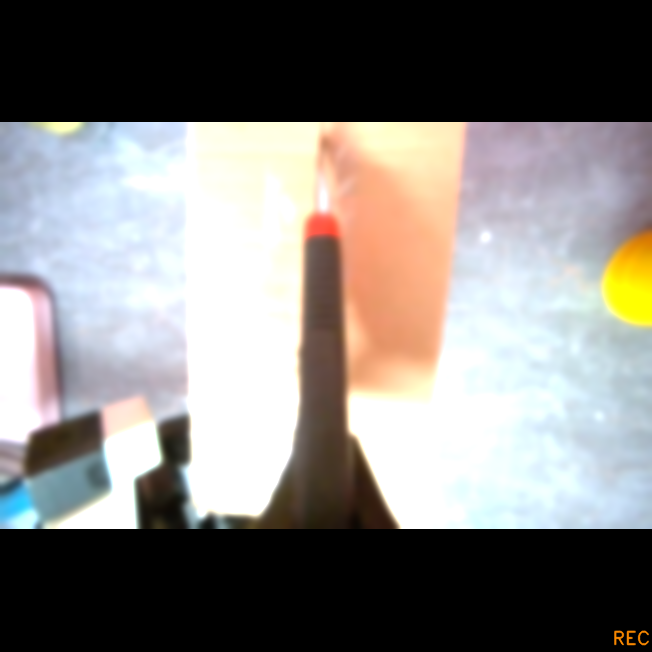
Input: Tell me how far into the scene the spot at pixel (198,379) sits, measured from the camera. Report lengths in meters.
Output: 0.126
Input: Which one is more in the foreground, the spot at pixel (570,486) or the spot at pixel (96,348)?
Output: spot at pixel (570,486)
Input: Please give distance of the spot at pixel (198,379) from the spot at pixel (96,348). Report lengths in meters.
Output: 0.320
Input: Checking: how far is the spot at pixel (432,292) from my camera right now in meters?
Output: 0.103
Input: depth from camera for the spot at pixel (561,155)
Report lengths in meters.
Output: 0.238
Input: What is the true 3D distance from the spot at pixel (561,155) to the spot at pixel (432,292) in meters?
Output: 0.283
